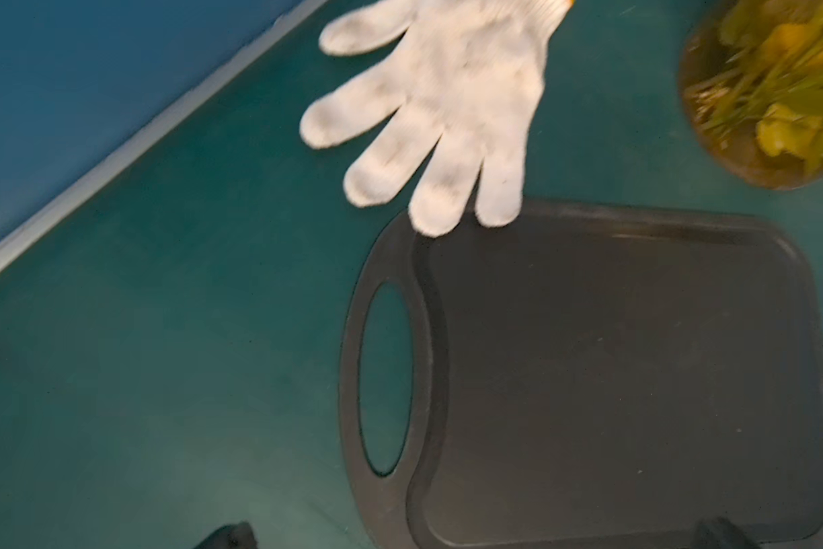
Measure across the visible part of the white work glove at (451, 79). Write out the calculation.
Physical size ~ 13.8 cm
Opposite edges: (319, 45), (539, 102)
Apparent size = sqrt((539 - 319)**2 + (102 - 45)**2) = 227 px
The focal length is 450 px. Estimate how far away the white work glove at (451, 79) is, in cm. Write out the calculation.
Depth = focal length * physical size / apparent size = 450 * 13.8 / 227 = 27.4 cm
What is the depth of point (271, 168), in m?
0.258
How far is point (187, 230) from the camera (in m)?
0.243
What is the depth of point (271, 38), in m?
0.273
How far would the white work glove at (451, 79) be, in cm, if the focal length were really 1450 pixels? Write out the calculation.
Depth = focal length * physical size / apparent size = 1450 * 13.8 / 227 = 88.1 cm
